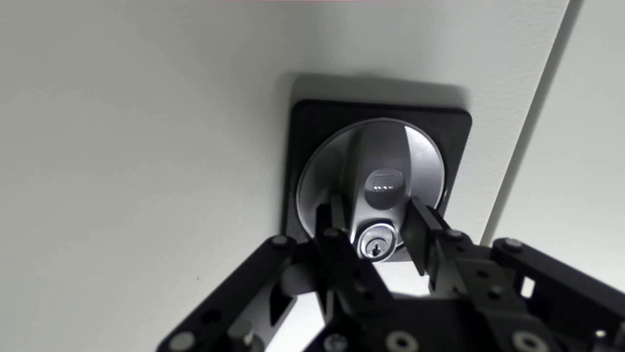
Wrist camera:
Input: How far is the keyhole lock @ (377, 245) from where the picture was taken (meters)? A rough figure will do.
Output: 0.16 m
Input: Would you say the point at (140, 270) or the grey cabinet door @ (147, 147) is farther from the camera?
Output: The point at (140, 270)
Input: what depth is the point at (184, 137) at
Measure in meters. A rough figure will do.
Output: 0.15 m
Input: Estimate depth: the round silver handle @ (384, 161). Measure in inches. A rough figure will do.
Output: 6 in
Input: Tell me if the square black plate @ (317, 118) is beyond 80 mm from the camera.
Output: Yes
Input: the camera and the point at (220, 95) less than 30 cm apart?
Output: Yes
